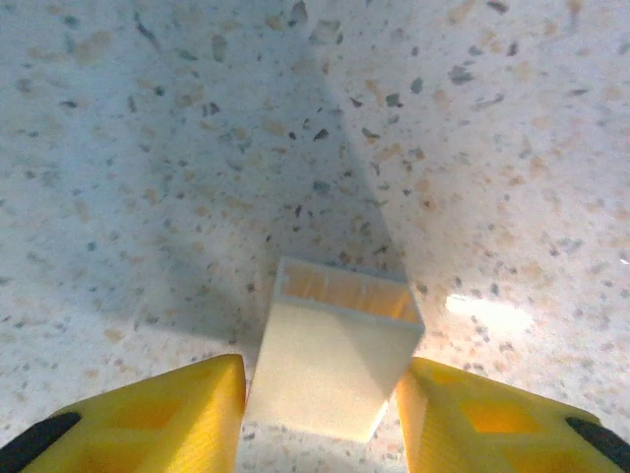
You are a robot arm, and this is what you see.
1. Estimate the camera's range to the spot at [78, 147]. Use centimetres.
That's 7.6 cm.
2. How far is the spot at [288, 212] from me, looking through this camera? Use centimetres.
8.1 cm or so.
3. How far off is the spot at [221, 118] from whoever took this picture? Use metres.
It's about 0.072 m away.
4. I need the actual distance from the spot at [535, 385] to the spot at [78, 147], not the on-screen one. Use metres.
It comes to 0.127 m.
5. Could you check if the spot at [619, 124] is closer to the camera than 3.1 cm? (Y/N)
N
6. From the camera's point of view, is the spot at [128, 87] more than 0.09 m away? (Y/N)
N
